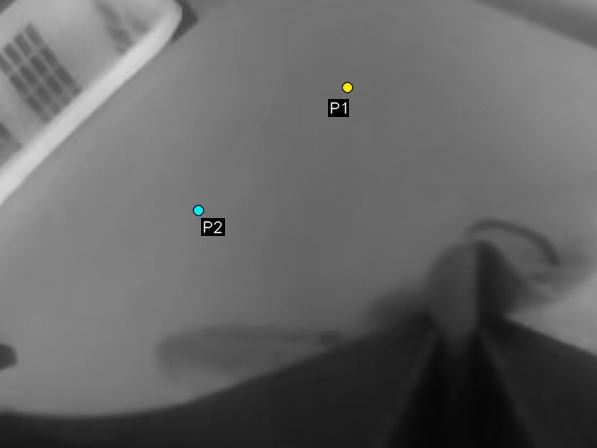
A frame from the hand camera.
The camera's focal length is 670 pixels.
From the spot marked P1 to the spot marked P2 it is 15.0 cm.
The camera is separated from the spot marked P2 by 50.1 cm.
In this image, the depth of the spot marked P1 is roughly 52.0 cm.
